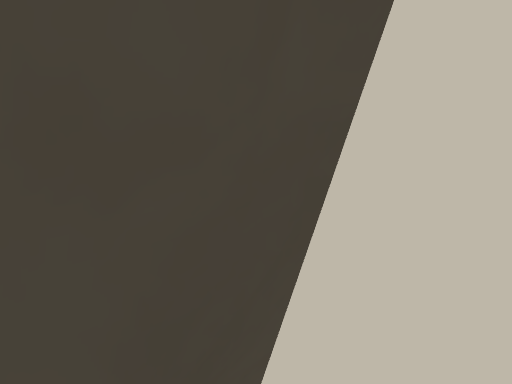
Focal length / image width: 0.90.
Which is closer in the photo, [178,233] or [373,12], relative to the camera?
[178,233]

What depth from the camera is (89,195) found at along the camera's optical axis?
386mm

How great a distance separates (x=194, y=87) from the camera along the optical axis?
41.7 cm

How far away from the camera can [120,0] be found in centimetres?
32.9

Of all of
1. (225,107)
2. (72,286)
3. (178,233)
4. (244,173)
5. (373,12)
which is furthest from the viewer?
(373,12)

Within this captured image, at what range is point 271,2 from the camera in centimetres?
43.9

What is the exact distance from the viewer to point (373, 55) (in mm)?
626

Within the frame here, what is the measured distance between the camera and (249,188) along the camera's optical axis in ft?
1.81

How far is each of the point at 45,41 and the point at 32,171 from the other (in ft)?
0.31

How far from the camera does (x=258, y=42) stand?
1.479ft

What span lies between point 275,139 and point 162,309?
0.24 meters

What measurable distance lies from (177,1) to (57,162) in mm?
155

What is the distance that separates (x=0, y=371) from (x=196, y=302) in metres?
0.23

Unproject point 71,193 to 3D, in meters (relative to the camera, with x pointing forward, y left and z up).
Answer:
(0.372, 0.148, -0.001)

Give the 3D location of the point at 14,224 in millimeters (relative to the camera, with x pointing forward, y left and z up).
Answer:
(347, 180, -24)

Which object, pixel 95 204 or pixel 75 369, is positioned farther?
pixel 75 369

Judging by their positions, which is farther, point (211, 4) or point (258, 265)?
point (258, 265)

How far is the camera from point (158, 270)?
497 mm

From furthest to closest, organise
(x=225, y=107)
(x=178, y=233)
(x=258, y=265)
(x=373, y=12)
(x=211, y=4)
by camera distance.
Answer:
(x=258, y=265) > (x=373, y=12) > (x=178, y=233) > (x=225, y=107) > (x=211, y=4)

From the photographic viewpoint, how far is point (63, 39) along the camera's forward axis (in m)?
0.31

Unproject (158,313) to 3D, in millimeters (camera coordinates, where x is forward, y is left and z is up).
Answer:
(532, 112, -139)

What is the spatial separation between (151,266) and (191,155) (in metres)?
0.13

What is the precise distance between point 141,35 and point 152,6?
0.02 metres
